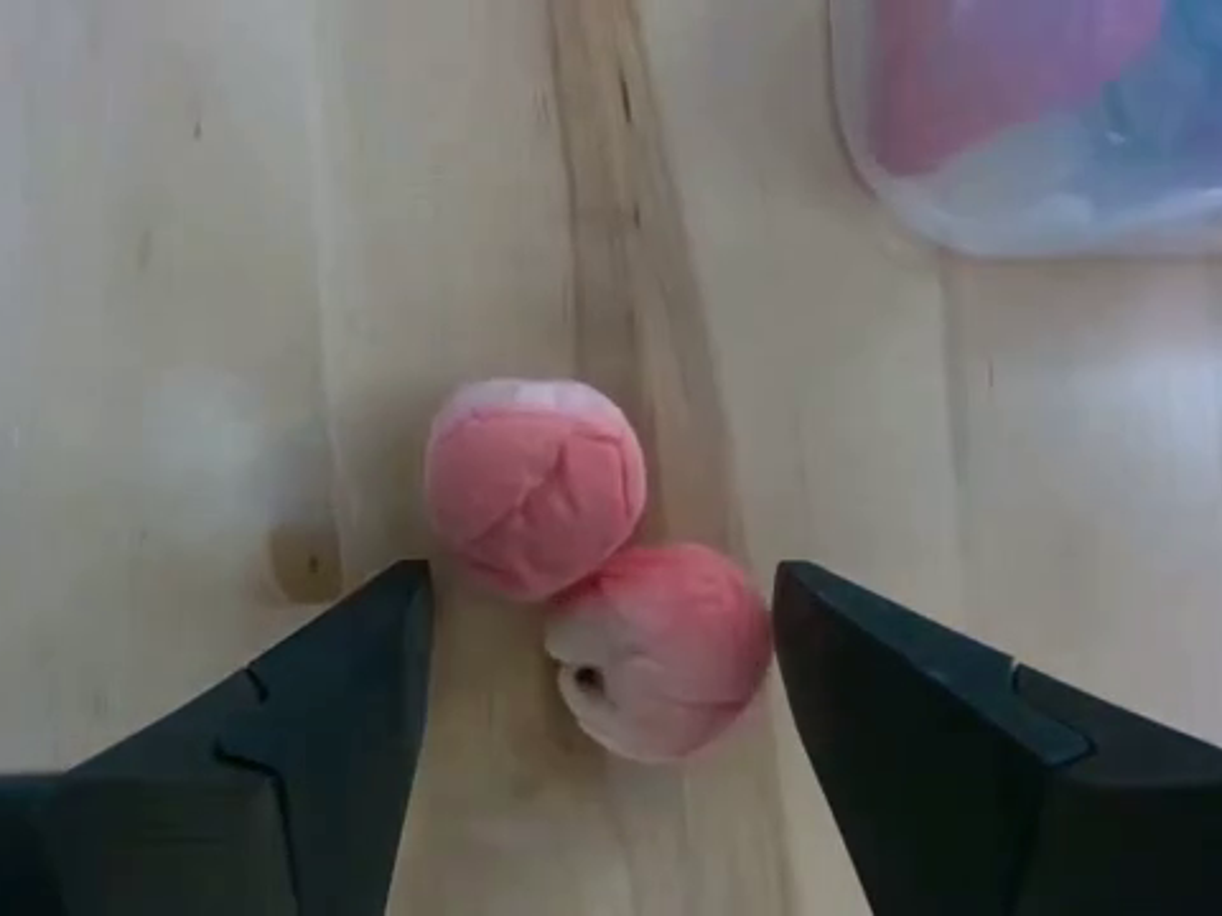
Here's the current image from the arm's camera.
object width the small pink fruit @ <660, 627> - 2.7 centimetres.
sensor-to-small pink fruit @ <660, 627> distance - 9.7 centimetres.
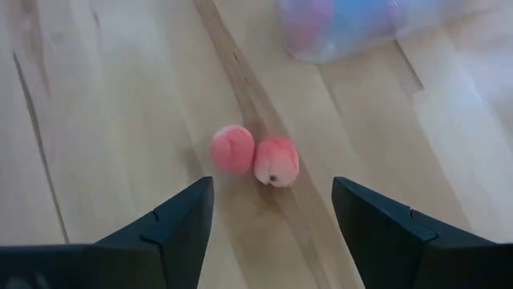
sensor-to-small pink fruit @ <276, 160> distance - 13.4 centimetres.
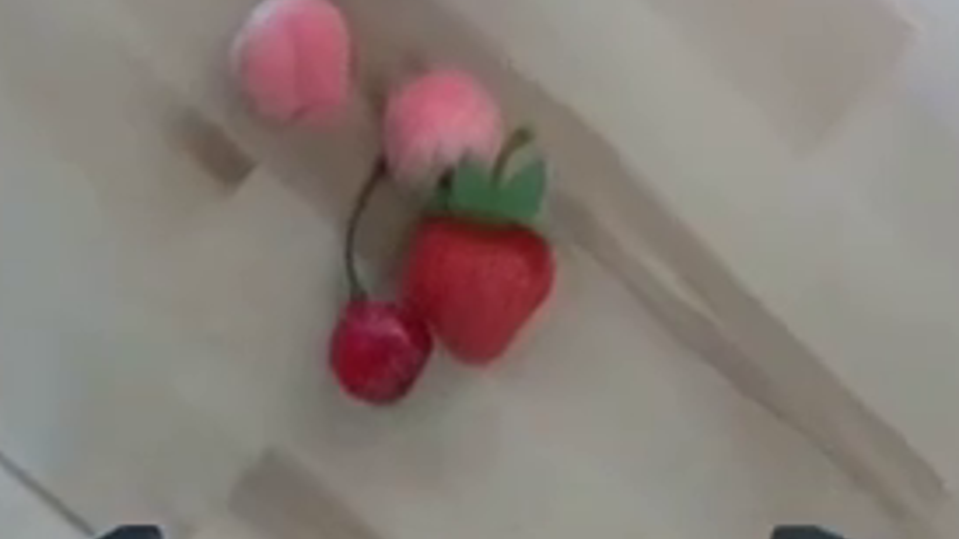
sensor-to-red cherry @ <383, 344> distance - 24.3 centimetres.
